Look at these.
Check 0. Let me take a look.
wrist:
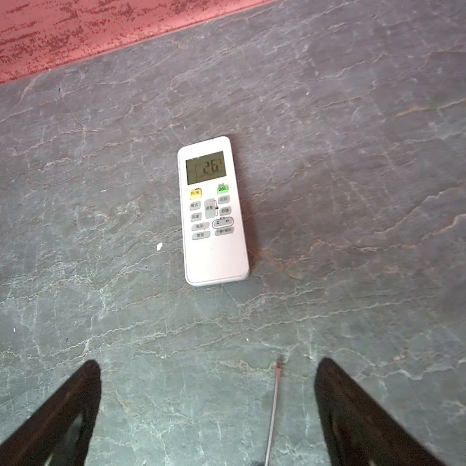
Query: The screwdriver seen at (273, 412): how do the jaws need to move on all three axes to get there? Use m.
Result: right by 0.051 metres, down by 0.106 metres, forward by 0.048 metres
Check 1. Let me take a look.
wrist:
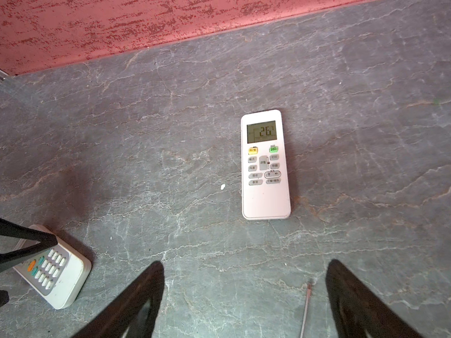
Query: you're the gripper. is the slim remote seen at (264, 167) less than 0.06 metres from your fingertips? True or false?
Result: false
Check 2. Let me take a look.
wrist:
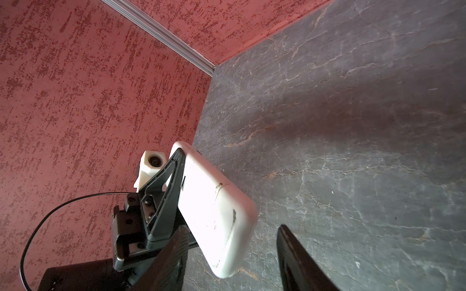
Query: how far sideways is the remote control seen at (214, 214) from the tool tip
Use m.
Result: left by 0.010 metres
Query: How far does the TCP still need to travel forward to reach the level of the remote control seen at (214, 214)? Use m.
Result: roughly 0.025 metres
